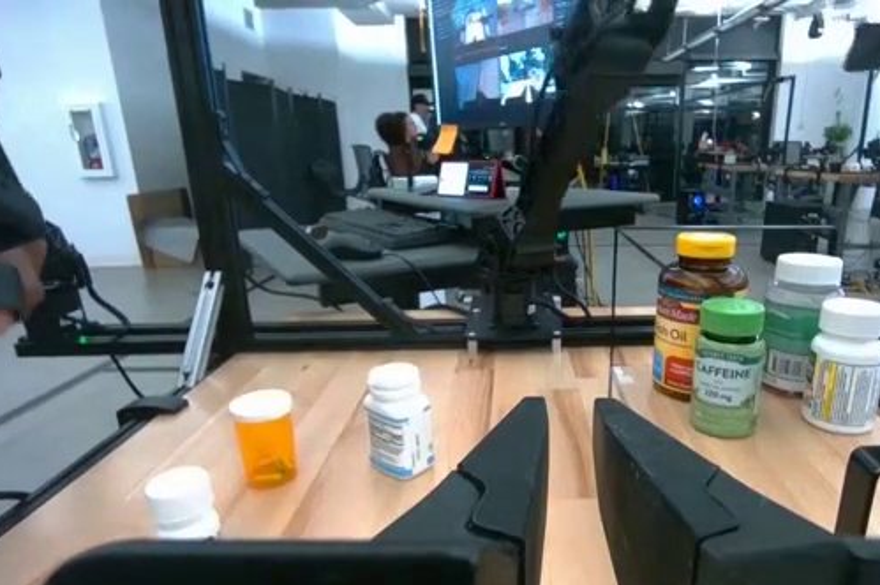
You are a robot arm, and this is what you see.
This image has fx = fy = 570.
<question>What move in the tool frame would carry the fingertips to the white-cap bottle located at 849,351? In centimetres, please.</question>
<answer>22.4 right; 10.9 down; 27.8 forward</answer>
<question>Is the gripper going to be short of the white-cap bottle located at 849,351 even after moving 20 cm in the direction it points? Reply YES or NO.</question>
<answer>YES.</answer>
